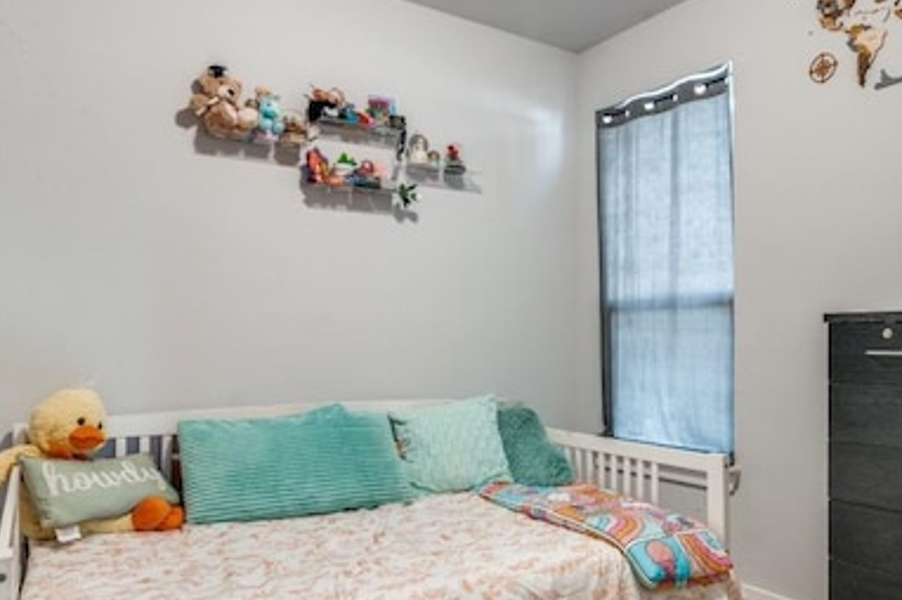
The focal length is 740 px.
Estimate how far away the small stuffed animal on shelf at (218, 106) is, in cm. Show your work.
Opposite edges: (196, 77), (251, 136)
Actual span ~ 27.9 cm
Span in the image = sqrt((251 - 196)**2 + (136 - 77)**2) = 81 px
Depth = focal length * actual span / span in the image = 740 * 27.9 / 81 = 254.9 cm
